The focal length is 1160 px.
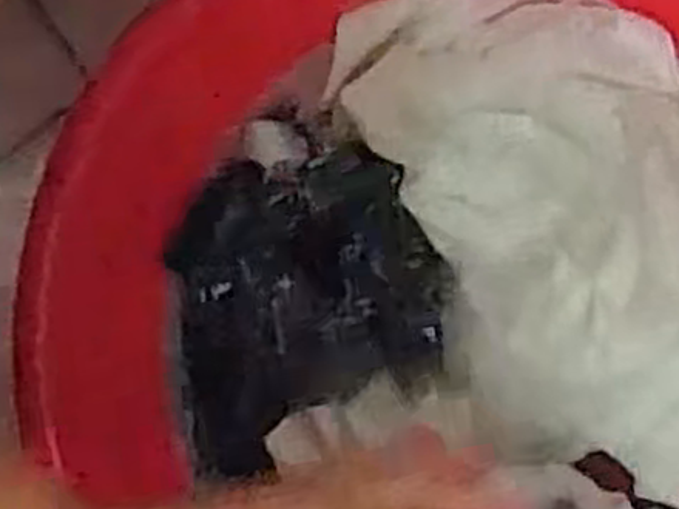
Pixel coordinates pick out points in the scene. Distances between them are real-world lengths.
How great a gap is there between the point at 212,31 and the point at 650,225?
0.742 ft

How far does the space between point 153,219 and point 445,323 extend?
0.151 m

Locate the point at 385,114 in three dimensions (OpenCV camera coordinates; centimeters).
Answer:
(2.3, -7.1, 58.4)

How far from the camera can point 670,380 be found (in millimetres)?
541

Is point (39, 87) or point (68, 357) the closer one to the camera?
point (68, 357)

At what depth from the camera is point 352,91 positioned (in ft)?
1.921

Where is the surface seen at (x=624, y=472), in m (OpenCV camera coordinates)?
(0.137, 0.105, 0.556)

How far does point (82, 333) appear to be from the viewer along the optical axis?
1.891ft

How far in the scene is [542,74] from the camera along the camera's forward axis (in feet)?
1.830

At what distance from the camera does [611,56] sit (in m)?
0.553

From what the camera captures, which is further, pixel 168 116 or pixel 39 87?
pixel 39 87

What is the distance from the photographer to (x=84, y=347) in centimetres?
57.8

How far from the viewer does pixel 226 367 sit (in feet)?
1.951

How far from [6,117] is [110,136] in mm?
158

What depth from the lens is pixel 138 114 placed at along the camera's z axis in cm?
55.6

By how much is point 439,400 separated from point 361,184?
0.116 metres

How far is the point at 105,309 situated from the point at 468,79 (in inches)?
8.17

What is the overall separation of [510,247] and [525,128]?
0.059m

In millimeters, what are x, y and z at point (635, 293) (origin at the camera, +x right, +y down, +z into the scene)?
(139, 19, 536)

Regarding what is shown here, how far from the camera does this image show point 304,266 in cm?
60.0
